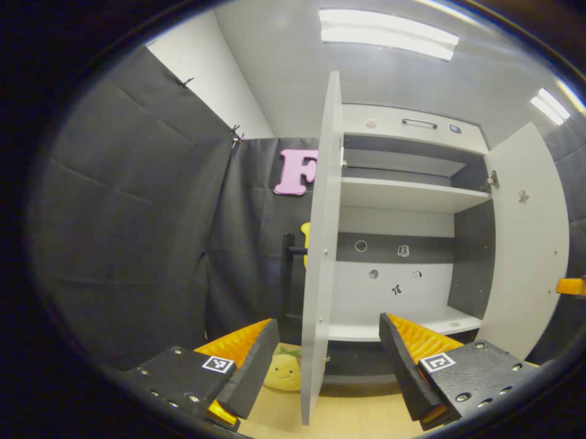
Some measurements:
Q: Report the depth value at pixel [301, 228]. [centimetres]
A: 86.8
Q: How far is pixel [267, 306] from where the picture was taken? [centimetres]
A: 80.5
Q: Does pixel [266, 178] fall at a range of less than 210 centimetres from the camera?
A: Yes.
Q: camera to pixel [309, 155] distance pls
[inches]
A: 37.4
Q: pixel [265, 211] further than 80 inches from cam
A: No.
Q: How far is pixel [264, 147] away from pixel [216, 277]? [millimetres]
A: 816
